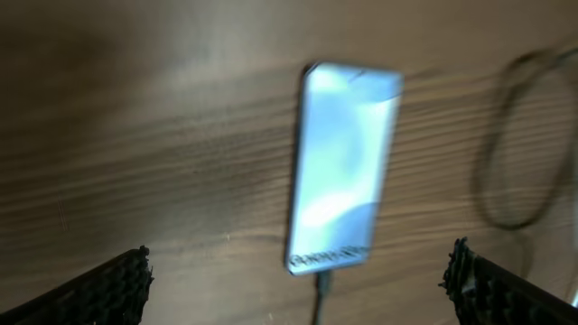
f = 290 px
Taking depth into account, pixel 304,227 and pixel 540,19 are 284 millimeters apart.
Taking depth into account, pixel 398,47 and pixel 155,56 are 163 millimeters apart.
Taking depth into account, pixel 247,116 and pixel 128,136 are 68 millimeters apart.
From the viewpoint of this photo, pixel 155,56 is 154 millimeters away.
